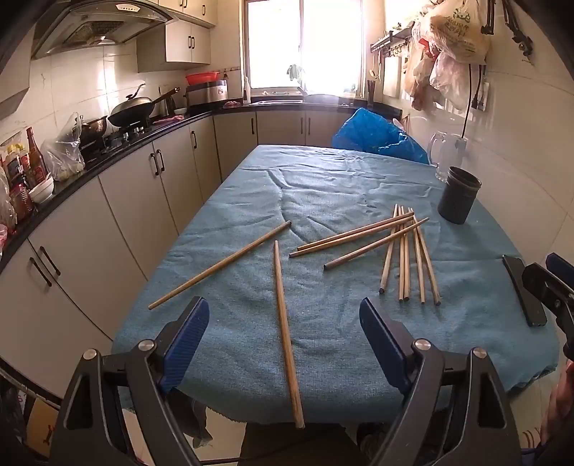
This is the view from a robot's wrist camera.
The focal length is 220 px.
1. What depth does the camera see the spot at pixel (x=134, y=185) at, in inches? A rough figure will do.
33 inches
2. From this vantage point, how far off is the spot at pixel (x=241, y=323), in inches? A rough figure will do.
8 inches
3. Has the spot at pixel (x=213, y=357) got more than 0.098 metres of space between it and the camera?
yep
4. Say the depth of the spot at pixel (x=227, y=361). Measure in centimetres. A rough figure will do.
18 centimetres
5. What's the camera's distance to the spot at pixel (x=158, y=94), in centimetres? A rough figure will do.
137 centimetres
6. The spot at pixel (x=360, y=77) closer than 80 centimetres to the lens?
nope
